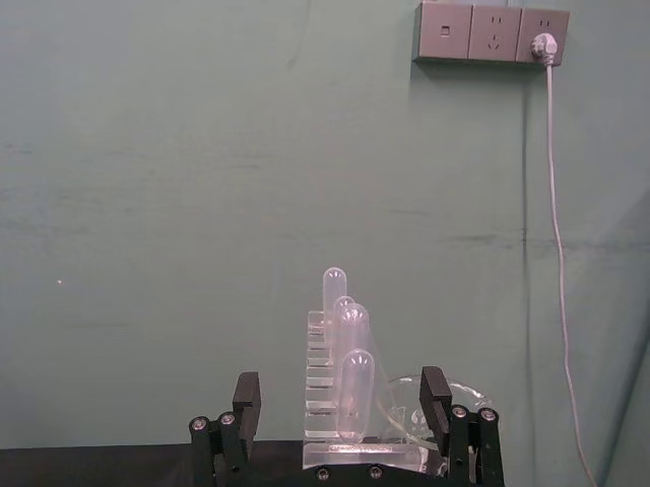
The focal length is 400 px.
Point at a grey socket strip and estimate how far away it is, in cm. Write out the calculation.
Pixel: (493, 33)
Endpoints: (414, 30), (564, 41)
Size in pixels = √((564 − 414)² + (41 − 30)²) = 150 px
Physical size ≈ 25.8 cm
Depth = focal length × physical size / size in pixels = 400 × 25.8 / 150 = 68.8 cm
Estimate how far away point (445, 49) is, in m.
0.662
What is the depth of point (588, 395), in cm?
89.2
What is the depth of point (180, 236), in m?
0.728
